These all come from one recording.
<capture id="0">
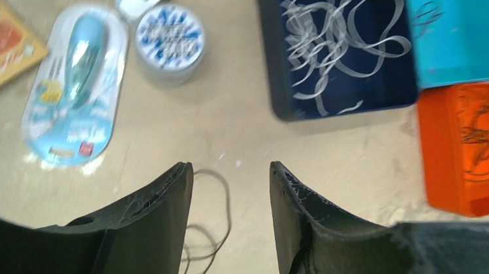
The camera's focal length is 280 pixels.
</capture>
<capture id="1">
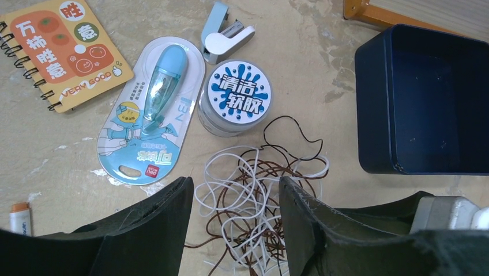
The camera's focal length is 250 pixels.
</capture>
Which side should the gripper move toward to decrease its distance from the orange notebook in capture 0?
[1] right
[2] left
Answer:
2
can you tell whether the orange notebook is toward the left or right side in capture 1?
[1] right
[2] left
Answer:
2
